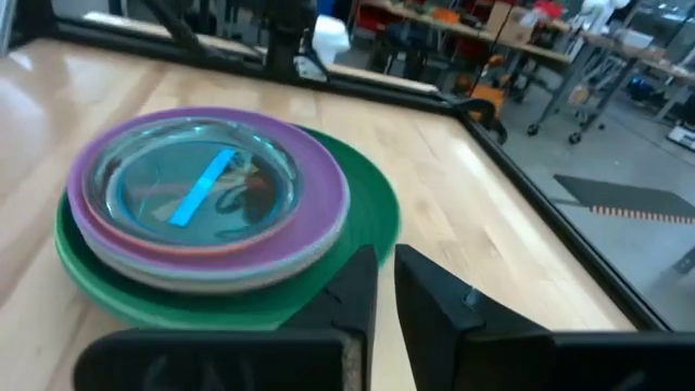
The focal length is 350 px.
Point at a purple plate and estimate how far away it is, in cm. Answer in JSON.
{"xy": [321, 210], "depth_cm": 25.8}
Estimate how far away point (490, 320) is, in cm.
6.1
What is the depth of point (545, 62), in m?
3.526
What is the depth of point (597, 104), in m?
3.861
